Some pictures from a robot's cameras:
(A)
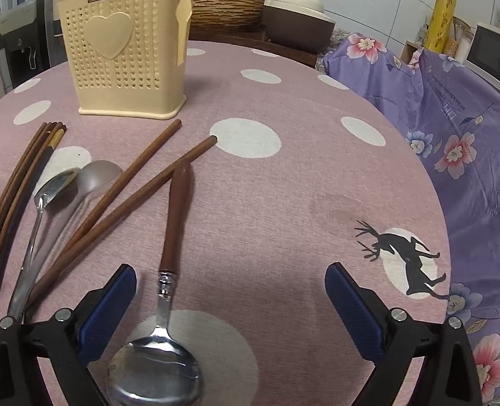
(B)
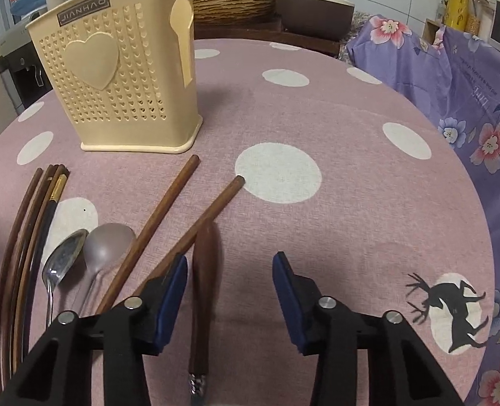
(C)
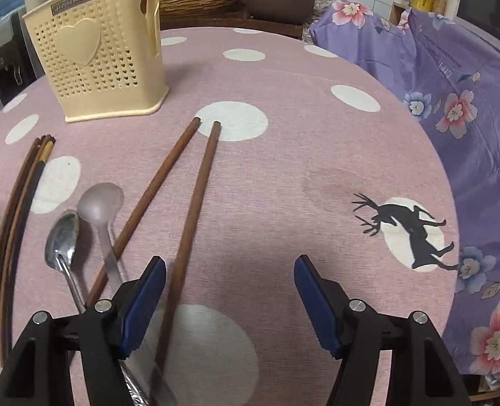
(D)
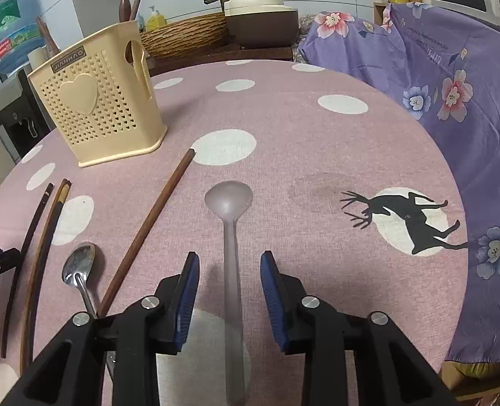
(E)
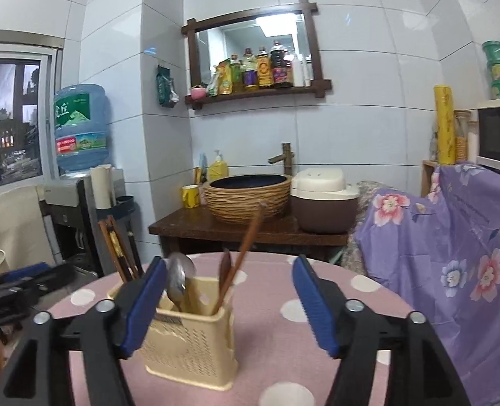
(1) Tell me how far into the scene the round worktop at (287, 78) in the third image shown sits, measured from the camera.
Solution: 11.3 inches or so.
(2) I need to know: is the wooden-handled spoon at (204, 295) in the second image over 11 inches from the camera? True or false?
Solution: False
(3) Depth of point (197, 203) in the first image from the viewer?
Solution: About 6.5 inches.
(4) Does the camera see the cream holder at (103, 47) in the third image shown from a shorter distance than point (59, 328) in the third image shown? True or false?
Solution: False
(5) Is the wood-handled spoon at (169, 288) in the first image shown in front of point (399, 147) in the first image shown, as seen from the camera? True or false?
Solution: True
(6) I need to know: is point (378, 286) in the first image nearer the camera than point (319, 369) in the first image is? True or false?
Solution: False
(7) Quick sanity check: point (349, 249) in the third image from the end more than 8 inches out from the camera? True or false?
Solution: False
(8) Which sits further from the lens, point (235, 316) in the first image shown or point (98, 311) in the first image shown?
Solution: Point (235, 316) in the first image shown is the farther one.
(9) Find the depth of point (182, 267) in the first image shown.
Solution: Around 5.2 inches.
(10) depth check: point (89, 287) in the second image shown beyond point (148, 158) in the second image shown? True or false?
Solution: False
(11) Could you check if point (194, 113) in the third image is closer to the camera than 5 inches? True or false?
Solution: False
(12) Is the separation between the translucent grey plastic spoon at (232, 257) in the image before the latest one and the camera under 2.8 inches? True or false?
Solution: False
